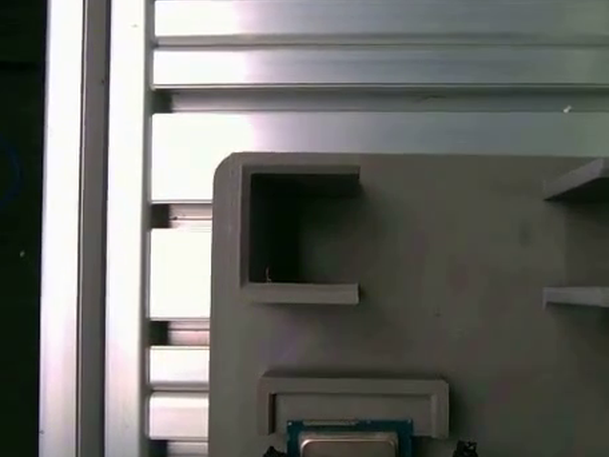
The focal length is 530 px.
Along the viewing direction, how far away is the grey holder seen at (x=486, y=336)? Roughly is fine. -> Around 7 inches
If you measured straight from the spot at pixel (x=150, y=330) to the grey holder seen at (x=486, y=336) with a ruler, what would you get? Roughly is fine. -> Around 4 inches
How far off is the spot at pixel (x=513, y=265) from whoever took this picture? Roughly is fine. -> Around 7 inches
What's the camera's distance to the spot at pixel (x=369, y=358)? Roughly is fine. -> Around 7 inches
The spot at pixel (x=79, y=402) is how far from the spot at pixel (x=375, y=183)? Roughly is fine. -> Around 5 inches
